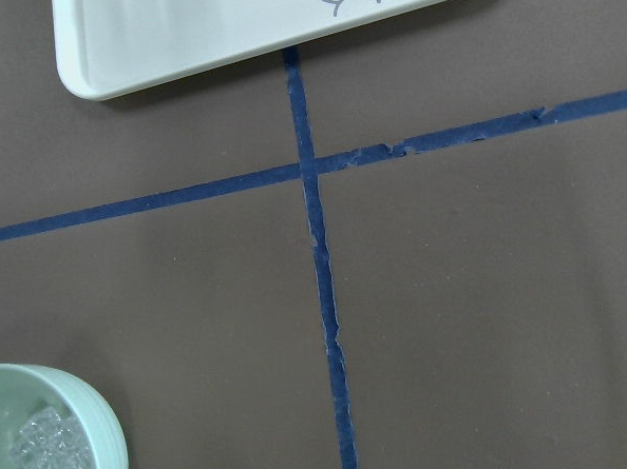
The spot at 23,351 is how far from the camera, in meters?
0.351
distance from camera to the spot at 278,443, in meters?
0.292
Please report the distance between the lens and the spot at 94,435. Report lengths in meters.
0.273
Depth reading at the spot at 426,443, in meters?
0.267
